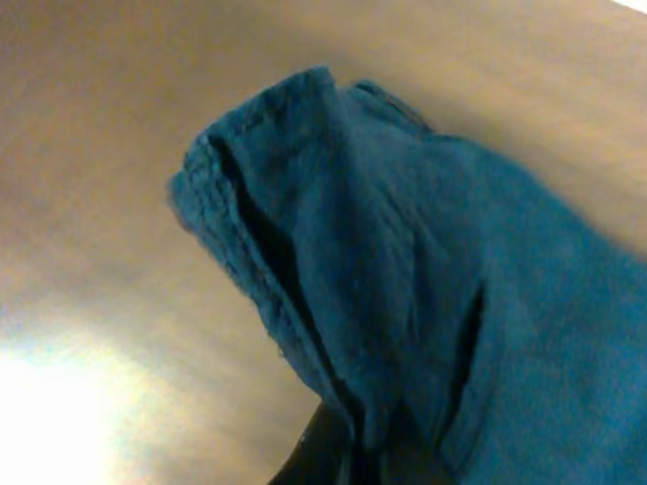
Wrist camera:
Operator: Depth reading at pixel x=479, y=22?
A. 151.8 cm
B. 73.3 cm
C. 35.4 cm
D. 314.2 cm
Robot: C. 35.4 cm
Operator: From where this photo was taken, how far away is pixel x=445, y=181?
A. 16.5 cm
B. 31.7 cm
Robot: B. 31.7 cm
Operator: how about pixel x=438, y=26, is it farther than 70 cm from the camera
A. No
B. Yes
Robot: A. No
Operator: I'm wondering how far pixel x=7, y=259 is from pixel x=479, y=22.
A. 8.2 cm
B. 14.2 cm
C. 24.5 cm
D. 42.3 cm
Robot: D. 42.3 cm
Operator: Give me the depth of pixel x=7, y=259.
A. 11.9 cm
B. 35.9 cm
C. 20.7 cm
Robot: B. 35.9 cm
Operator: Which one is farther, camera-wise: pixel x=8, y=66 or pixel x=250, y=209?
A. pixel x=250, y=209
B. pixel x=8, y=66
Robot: B. pixel x=8, y=66
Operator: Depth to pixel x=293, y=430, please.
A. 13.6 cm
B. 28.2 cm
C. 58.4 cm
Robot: B. 28.2 cm
